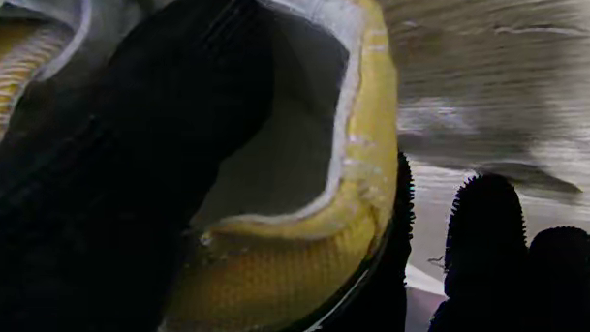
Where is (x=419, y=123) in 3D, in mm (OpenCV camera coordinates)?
(29, -10, 122)

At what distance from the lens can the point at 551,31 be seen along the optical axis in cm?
7.2

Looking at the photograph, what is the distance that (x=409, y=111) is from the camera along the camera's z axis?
0.387 ft

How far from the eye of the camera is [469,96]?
0.100 metres

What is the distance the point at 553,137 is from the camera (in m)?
0.103

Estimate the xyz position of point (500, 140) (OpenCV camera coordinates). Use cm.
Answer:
(4.5, -0.6, 11.5)

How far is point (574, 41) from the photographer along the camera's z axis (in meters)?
0.072

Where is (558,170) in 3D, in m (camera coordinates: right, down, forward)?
(0.060, 0.001, 0.118)

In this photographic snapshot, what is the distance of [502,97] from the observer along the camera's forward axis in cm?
9.5

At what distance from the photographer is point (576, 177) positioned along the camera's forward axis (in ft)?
0.386

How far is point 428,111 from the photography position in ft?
0.374

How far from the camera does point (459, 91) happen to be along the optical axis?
100 millimetres
